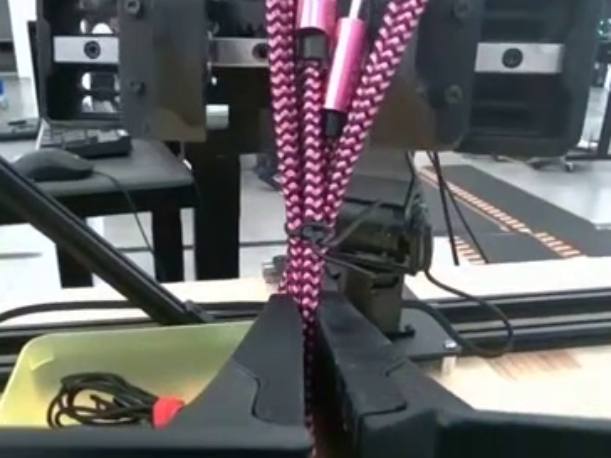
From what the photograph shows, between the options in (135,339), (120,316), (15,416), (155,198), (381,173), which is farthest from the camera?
(155,198)

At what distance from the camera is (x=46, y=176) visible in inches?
28.76

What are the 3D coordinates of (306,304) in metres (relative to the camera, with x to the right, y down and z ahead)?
(0.000, 0.013, 0.098)

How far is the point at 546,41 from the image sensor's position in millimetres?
187

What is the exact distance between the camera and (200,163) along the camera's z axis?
77.9 cm

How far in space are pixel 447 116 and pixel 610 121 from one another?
15.994 ft

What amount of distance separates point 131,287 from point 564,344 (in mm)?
388

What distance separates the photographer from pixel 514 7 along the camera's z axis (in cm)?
18.4

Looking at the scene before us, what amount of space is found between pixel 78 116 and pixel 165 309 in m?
0.251

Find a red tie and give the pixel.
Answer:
(168, 411)

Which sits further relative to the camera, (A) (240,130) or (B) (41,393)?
(B) (41,393)

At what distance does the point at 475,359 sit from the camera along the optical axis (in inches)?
19.52

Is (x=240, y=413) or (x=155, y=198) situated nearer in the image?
(x=240, y=413)

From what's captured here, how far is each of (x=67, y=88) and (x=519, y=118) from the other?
0.155 metres

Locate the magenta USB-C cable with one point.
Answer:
(302, 173)

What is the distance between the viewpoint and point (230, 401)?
0.063 m

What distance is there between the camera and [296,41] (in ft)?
0.347

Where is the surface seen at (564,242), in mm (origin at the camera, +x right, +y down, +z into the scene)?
(1321, 68, 2967)

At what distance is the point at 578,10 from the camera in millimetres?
184
